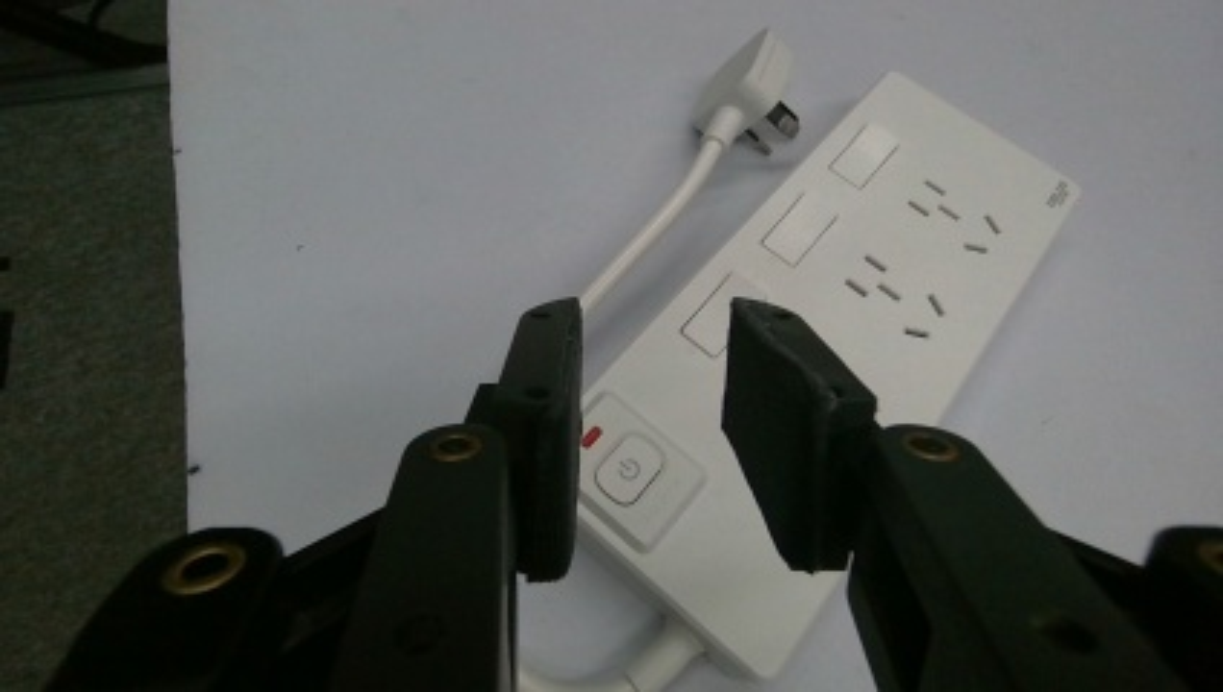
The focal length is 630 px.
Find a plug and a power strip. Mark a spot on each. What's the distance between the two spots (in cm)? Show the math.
Plug: at (739, 105), depth ≈ 22.9 cm
Power strip: at (892, 243), depth ≈ 21.2 cm
Difference in the image plane ≈ 7.2 cm
Depth difference = 22.9 - 21.2 = 1.7 cm
Straight-line distance = √(difference in the image plane² + depth difference²) = √(7.2² + 1.7²) = 7.4 cm
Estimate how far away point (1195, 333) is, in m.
0.236
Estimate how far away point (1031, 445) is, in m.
0.213
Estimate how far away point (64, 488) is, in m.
0.821
